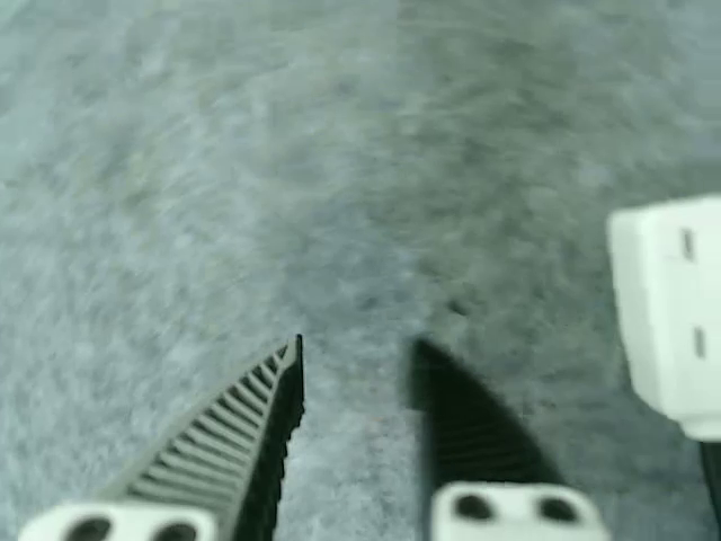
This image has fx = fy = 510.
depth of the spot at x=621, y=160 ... 12.6 cm
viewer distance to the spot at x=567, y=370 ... 13.3 cm
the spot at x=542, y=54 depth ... 12.4 cm
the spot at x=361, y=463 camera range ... 14.0 cm
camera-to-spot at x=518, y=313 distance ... 13.2 cm
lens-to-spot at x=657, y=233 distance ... 11.0 cm
